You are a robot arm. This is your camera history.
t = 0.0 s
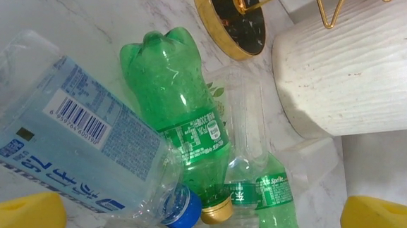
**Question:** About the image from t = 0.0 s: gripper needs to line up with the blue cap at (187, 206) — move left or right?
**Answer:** Left.

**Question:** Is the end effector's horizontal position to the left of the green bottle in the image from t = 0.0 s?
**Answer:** Nope.

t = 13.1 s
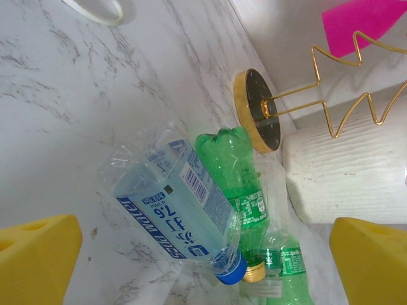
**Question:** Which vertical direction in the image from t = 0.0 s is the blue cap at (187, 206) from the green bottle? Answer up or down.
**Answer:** Down.

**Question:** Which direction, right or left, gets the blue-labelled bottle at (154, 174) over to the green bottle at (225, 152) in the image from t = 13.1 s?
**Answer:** Right.

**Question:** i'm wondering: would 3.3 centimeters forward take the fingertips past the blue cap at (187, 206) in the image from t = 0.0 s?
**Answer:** Nope.

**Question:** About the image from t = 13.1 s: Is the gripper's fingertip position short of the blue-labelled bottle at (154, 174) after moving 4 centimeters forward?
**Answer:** Yep.

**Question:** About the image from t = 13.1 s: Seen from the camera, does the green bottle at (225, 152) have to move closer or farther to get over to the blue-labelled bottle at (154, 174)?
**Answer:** Closer.

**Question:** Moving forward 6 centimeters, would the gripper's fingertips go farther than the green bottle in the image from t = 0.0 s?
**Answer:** Nope.

